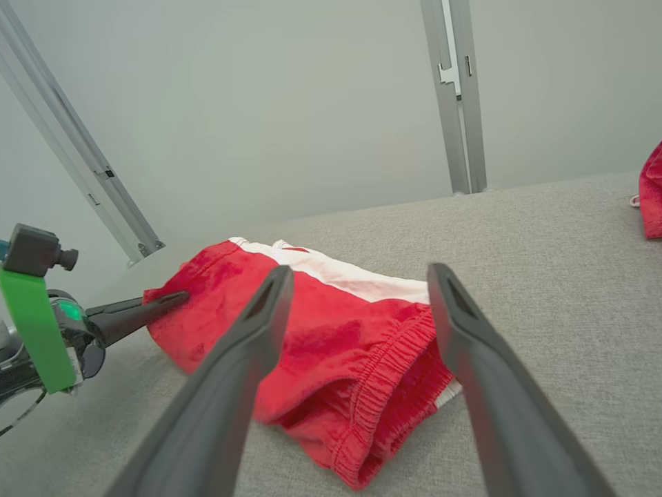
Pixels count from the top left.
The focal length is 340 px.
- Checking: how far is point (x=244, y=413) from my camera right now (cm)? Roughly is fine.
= 7
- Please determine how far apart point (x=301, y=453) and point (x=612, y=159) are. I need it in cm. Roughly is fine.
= 72
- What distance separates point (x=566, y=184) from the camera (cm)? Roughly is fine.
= 39
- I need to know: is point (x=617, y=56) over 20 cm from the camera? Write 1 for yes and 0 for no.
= 1
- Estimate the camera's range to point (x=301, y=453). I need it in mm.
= 222
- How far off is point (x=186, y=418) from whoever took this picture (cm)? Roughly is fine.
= 6
